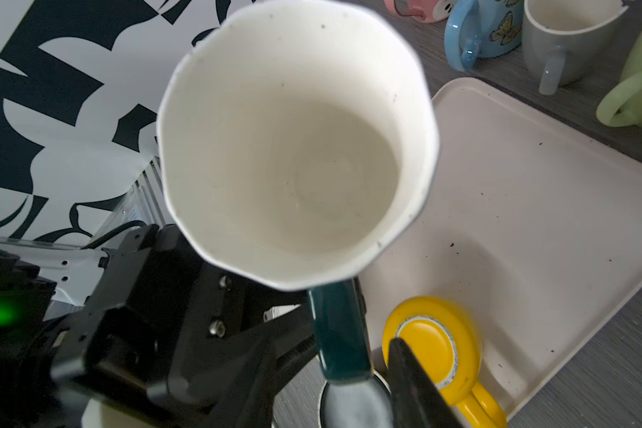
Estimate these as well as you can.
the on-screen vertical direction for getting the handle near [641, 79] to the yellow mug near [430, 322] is down
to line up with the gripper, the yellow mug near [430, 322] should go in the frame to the left.
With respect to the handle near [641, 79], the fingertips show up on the left side of the frame.
